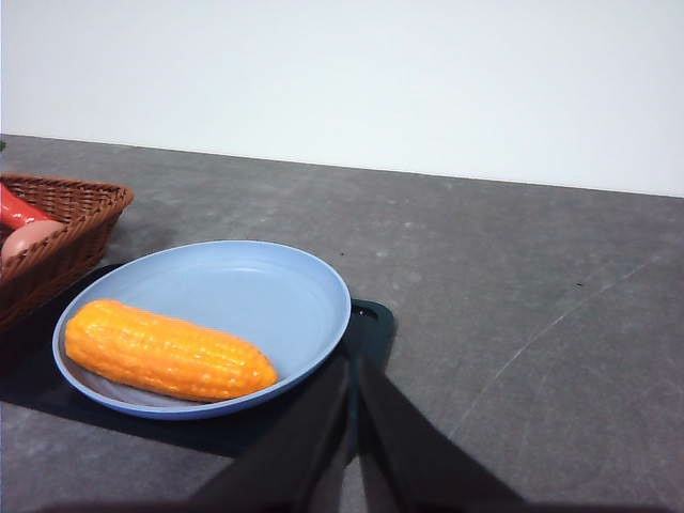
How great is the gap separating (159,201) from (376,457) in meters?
0.582

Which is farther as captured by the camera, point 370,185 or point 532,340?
point 370,185

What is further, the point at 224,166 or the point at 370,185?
the point at 224,166

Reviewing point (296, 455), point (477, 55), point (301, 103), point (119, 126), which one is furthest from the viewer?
point (119, 126)

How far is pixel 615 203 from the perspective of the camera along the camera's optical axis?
2.124 feet

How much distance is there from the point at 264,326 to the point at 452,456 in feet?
0.983

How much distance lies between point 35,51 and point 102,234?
568mm

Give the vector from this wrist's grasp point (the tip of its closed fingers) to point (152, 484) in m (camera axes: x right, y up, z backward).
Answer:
(-0.104, -0.089, -0.127)

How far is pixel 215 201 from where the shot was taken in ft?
2.004

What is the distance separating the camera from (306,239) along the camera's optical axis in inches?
20.51

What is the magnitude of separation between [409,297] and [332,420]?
1.109ft

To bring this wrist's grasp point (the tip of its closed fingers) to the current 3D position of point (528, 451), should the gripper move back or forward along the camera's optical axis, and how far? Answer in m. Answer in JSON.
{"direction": "forward", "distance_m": 0.154}

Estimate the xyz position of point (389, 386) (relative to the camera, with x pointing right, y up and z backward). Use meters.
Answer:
(0.008, -0.028, -0.102)

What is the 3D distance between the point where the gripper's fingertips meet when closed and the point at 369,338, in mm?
241

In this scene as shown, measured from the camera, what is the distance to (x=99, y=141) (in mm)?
846

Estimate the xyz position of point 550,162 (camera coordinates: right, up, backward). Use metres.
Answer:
(0.288, 0.132, -0.695)

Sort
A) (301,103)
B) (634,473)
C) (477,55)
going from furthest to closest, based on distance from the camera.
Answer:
1. (301,103)
2. (477,55)
3. (634,473)

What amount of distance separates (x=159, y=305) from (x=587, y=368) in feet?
1.059

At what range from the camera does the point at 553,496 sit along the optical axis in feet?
0.828

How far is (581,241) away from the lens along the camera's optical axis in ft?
1.762

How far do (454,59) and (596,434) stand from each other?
0.532 metres

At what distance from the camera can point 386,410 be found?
0.090 meters

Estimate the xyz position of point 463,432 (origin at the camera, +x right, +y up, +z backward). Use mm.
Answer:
(67, -106, -289)

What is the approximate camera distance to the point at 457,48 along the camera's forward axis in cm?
65.8

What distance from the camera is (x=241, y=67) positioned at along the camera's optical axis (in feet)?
2.417

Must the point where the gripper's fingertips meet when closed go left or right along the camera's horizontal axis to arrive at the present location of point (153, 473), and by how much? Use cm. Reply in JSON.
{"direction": "left", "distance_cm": 10.5}
